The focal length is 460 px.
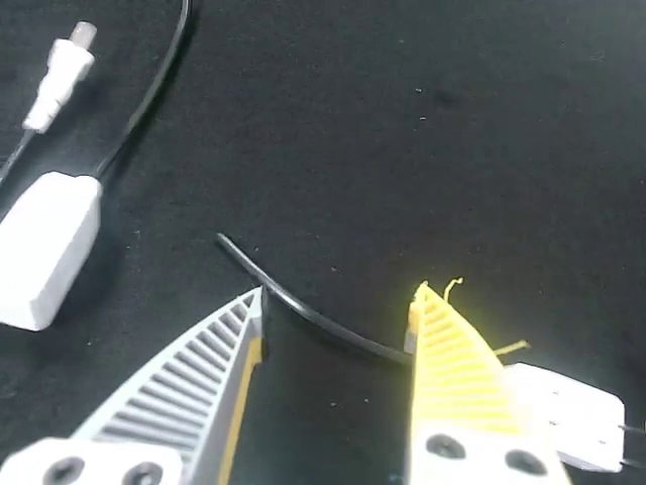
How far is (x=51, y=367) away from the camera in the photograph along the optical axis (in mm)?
162

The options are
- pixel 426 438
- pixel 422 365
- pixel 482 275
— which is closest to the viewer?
pixel 426 438

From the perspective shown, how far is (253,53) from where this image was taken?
0.251 metres

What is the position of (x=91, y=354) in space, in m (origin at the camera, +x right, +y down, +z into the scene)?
(-0.080, 0.043, 0.167)

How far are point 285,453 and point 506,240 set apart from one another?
0.159 meters

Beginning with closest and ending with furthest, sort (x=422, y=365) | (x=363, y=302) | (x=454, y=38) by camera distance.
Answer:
(x=422, y=365), (x=363, y=302), (x=454, y=38)

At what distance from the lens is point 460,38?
307mm

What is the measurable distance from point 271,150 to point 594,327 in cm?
18.6

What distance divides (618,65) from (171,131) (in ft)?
1.105

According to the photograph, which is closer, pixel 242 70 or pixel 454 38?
pixel 242 70

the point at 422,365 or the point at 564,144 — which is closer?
the point at 422,365

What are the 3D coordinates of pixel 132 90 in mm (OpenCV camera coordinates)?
(-85, -69, 219)

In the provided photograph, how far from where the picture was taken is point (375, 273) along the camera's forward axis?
21.0cm

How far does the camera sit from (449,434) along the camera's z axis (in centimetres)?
7.5

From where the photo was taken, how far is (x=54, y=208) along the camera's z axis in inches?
6.16

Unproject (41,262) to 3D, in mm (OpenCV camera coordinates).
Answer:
(-86, 8, 147)

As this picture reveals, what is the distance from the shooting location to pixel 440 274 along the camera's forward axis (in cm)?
22.4

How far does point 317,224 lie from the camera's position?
0.697 ft

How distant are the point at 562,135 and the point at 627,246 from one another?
0.081 m

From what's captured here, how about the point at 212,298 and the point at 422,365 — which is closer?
the point at 422,365

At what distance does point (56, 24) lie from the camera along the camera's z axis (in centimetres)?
22.5

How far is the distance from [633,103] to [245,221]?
1.016ft

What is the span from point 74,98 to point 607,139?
0.323 metres
